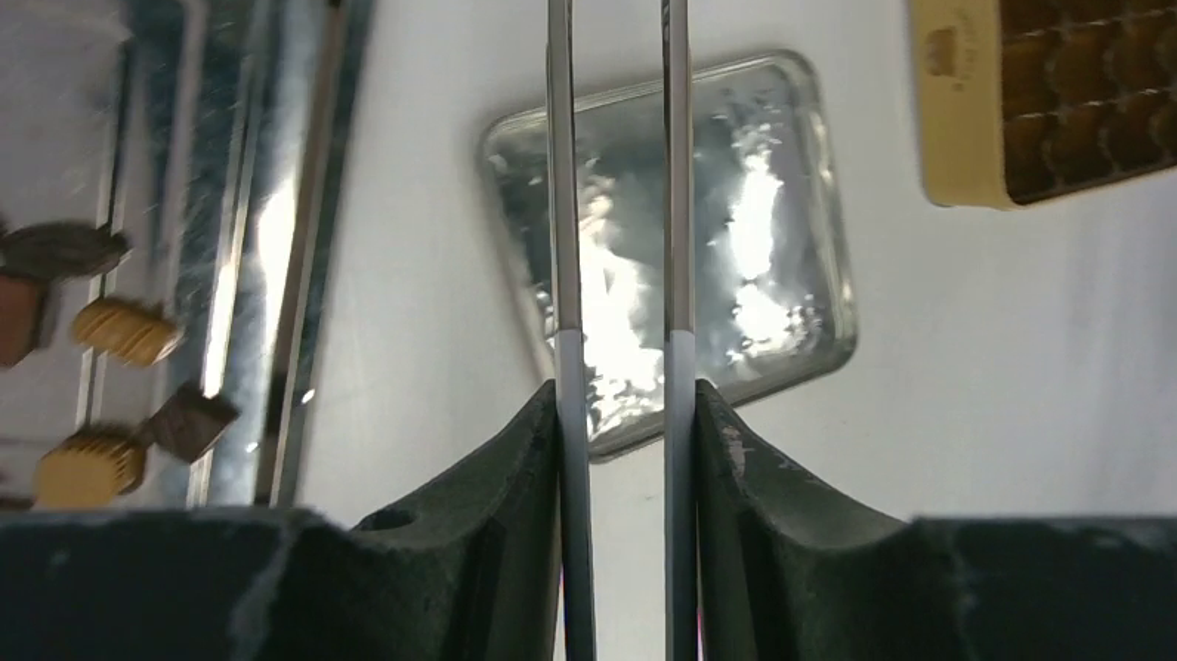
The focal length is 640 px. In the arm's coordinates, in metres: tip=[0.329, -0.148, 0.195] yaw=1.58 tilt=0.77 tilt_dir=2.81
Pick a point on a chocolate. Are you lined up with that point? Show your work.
Chocolate: pixel (53, 250)
Spot straight below the gripper: (518, 290)
Offset right in the picture: about -0.181 m
Offset up in the picture: about 0.027 m
Picture right, in the arm's axes = (cos(yaw), sin(yaw)) = (cos(1.58), sin(1.58)) = (-0.009, 1.000)
Picture up, in the arm's axes = (-sin(yaw), cos(yaw)) = (-1.000, -0.009)
Move = offset right * picture right + offset up * picture up = -0.181 * (-0.009, 1.000) + 0.027 * (-1.000, -0.009) = (-0.025, -0.181) m
New position = tip + move = (0.329, -0.148) + (-0.025, -0.181) = (0.304, -0.329) m
Length of the move = sqrt((-0.025)^2 + (-0.181)^2) = 0.183 m
Lined up (within 0.02 m)? 0.183 >= 0.02, so no
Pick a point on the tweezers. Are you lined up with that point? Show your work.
Tweezers: pixel (577, 468)
Spot straight below the gripper: (518, 290)
Offset right in the picture: about -0.018 m, ignoring height (the point only appears right of the landing spot because of the viewpoint)
Offset up in the picture: about -0.008 m
Picture right, in the arm's axes = (cos(yaw), sin(yaw)) = (cos(1.58), sin(1.58)) = (-0.009, 1.000)
Picture up, in the arm's axes = (-sin(yaw), cos(yaw)) = (-1.000, -0.009)
Move = offset right * picture right + offset up * picture up = -0.018 * (-0.009, 1.000) + (-0.008) * (-1.000, -0.009) = (0.008, -0.018) m
New position = tip + move = (0.329, -0.148) + (0.008, -0.018) = (0.337, -0.166) m
Length of the move = sqrt(0.008^2 + (-0.018)^2) = 0.01970 m
Lined up (within 0.02 m)? 0.01970 < 0.02, so yes
